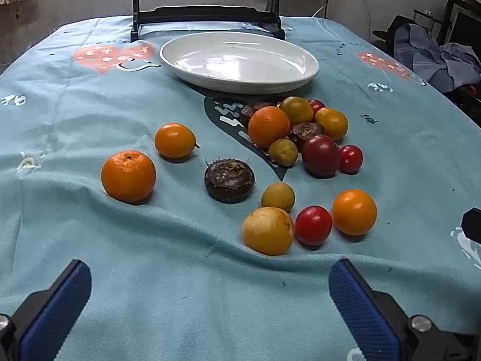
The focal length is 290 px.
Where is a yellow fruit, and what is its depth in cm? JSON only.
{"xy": [268, 229], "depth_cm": 19.2}
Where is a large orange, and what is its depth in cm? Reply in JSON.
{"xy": [127, 174], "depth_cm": 22.4}
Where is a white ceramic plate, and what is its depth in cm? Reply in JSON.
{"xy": [236, 62], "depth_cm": 47.6}
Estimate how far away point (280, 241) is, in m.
0.192
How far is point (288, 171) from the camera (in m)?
0.280
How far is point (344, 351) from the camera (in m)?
0.141
